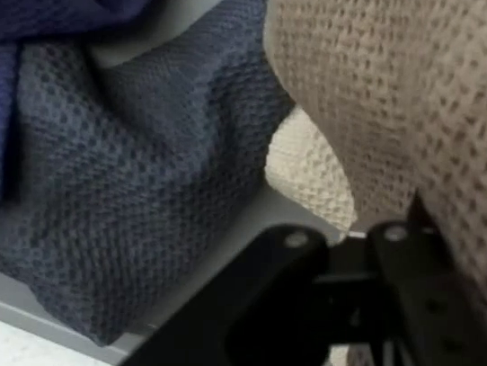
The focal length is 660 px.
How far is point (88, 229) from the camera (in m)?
0.265
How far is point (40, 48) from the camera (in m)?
0.252
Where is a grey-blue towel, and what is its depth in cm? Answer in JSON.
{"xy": [135, 167], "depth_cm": 25.2}
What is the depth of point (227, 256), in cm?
32.6
